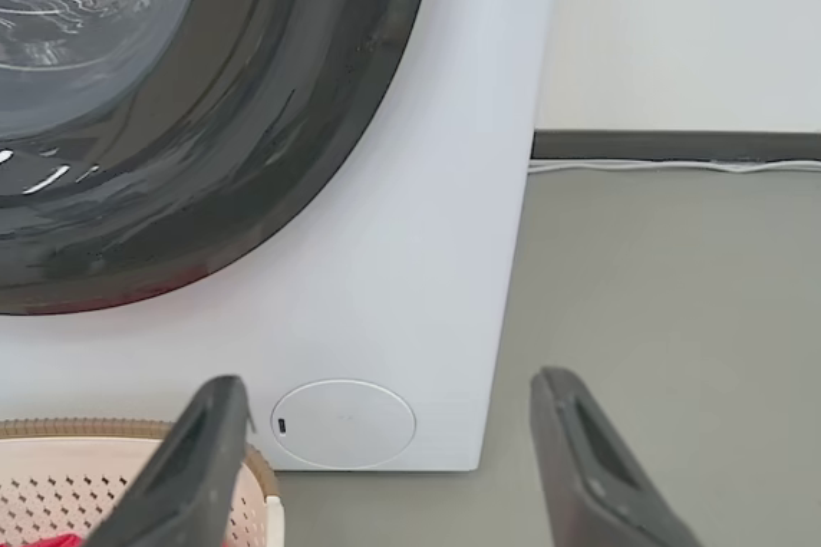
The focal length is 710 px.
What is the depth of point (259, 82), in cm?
32.6
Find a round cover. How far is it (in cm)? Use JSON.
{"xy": [346, 424], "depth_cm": 50.0}
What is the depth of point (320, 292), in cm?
42.4
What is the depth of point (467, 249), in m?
0.398
